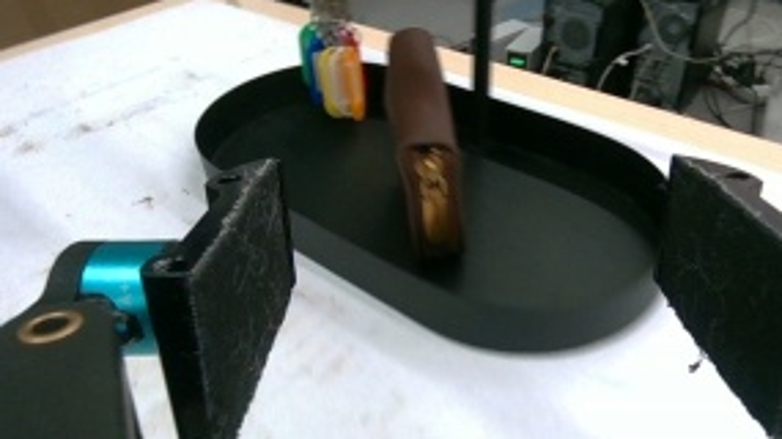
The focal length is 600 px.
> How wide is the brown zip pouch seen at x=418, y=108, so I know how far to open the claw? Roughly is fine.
24 millimetres
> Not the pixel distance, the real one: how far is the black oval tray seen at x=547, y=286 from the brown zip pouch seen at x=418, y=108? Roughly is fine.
104 millimetres
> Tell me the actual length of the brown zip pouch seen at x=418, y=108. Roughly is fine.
115 millimetres
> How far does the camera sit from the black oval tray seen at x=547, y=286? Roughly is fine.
286 millimetres
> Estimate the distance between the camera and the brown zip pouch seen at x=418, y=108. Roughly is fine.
257 millimetres
